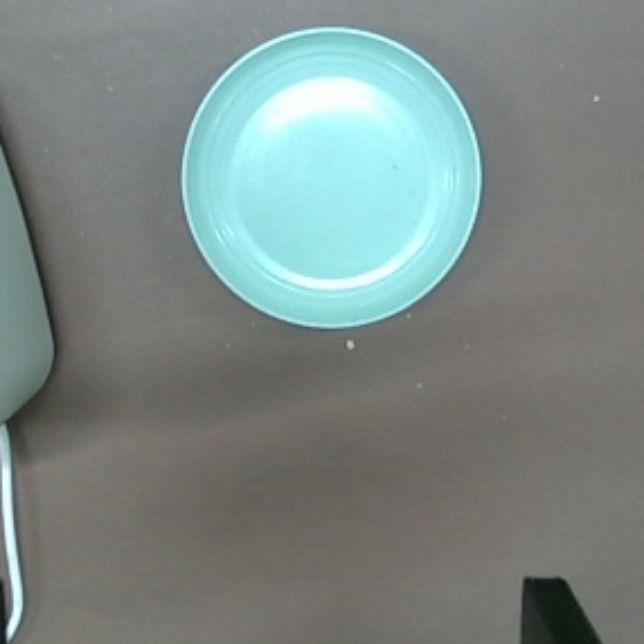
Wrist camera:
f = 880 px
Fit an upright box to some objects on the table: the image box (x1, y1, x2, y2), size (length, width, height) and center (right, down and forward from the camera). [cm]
1. mint green plate: [182, 27, 482, 329]; [19.3, 19.2, 2.2]; [0.6, -9.5, 58.7] cm

